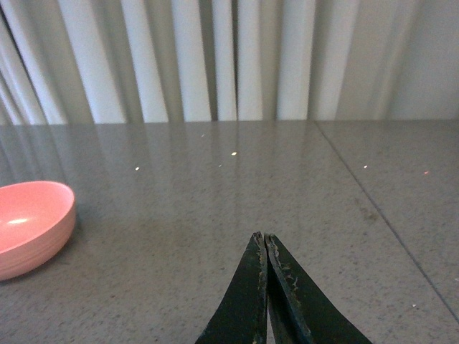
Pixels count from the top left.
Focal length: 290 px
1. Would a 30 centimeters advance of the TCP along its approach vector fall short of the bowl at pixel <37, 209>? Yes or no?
No
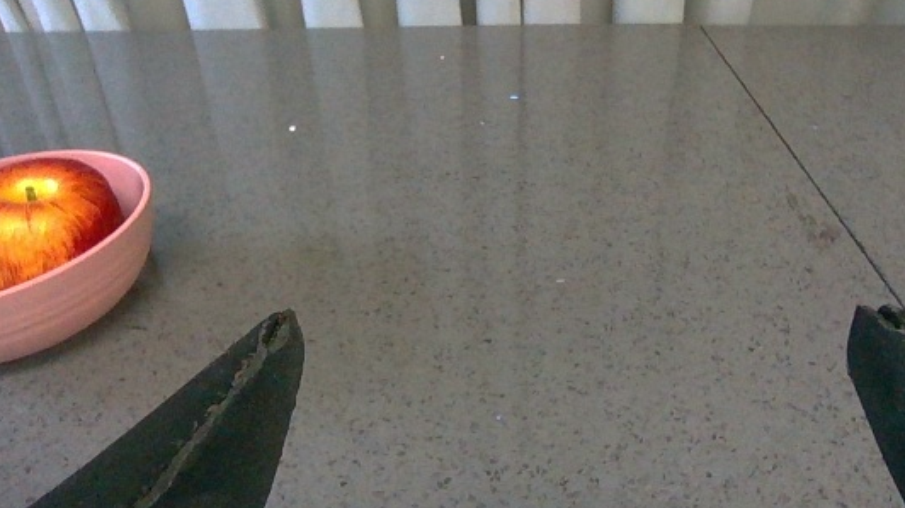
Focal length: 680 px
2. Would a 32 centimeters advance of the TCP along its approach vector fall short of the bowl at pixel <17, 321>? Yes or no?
No
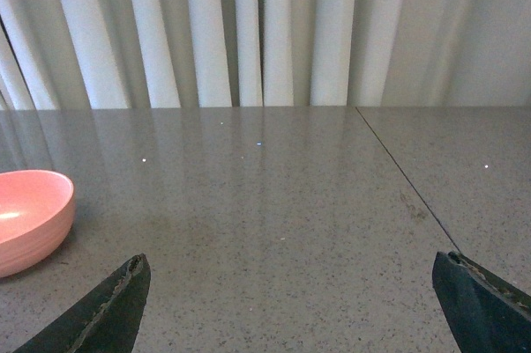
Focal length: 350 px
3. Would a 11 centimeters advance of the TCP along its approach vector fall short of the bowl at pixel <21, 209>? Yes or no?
Yes
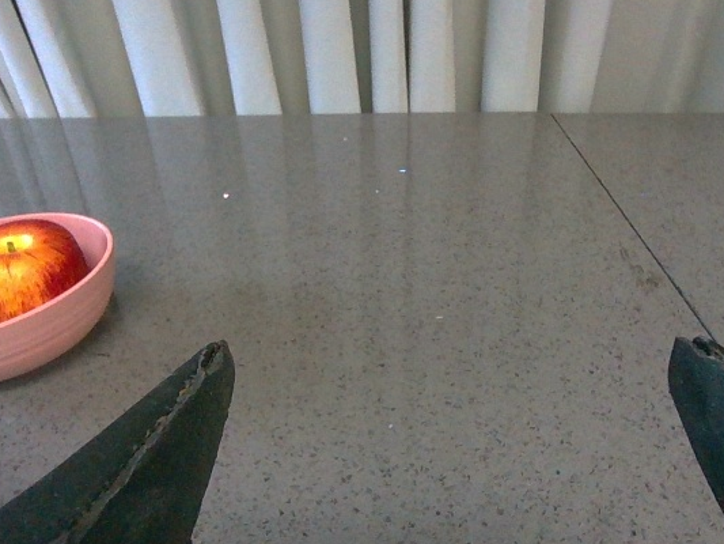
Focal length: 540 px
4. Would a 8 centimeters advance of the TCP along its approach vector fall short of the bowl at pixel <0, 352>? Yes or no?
Yes
